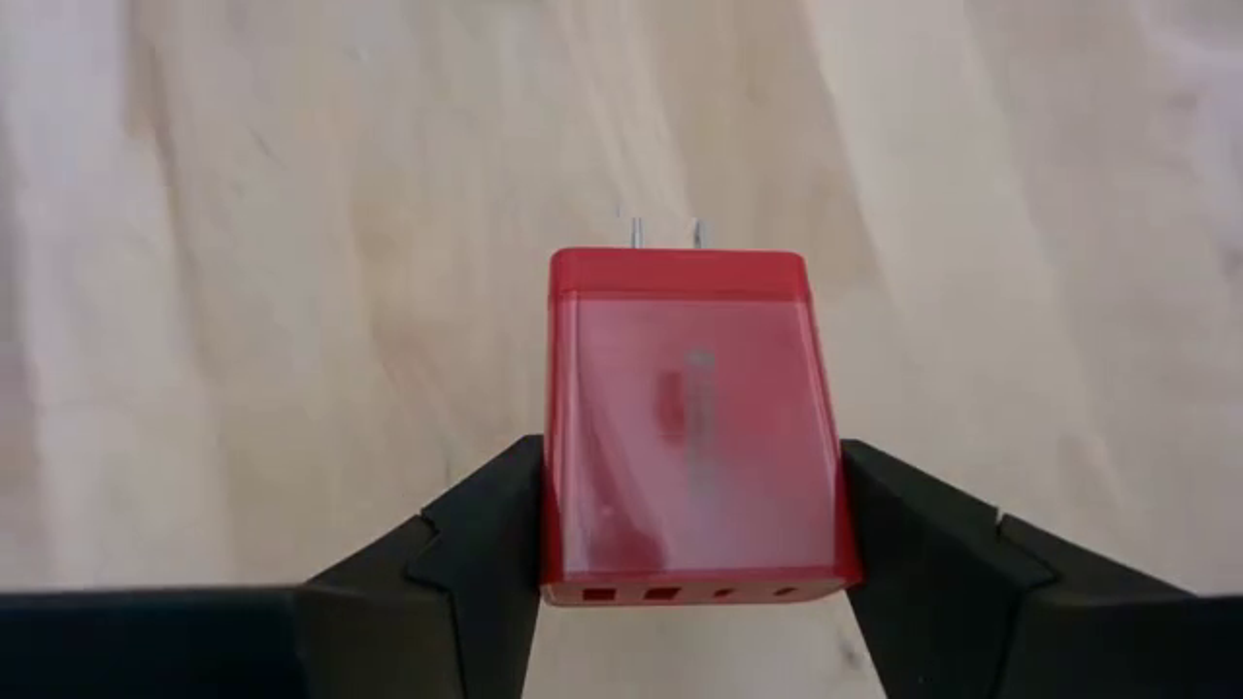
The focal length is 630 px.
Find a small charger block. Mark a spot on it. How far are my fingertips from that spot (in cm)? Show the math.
Where the fingertips would meet: at (685, 460), depth ≈ 10.9 cm
Small charger block: at (696, 517), depth ≈ 8.5 cm
Ahead = object depth - fingertip depth = 8.5 - 10.9 = -2.4 cm
Right of the fingertips ≈ -0.1 cm
Down from the fingertips ≈ 0.4 cm
Distance = sqrt(ahead^2 + right^2 + down^2) = sqrt((-2.4)^2 + (-0.1)^2 + 0.4^2) = 2.4 cm
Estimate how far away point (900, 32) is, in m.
0.18
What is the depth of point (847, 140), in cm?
17.7
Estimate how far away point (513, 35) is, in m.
0.18
